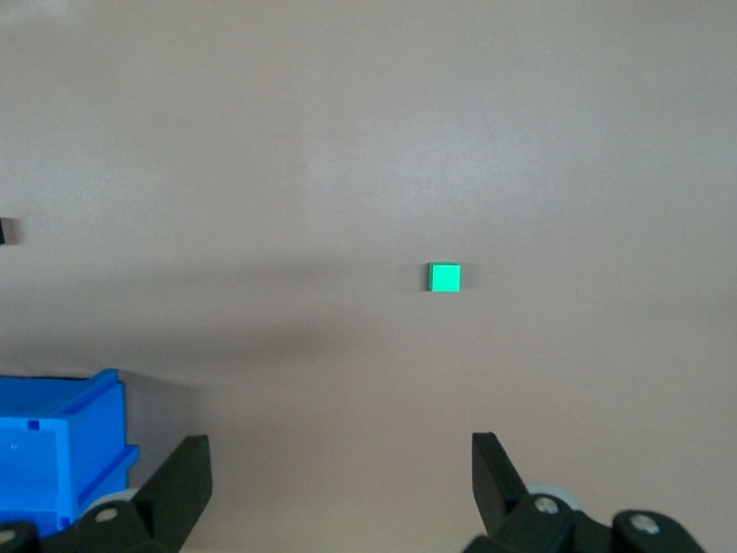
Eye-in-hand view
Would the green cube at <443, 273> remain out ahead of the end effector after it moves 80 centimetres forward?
No.
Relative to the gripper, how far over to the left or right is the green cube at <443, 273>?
Probably 10.9 centimetres to the right.
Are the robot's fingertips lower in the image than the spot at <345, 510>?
No.
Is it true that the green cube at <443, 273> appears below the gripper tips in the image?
No.
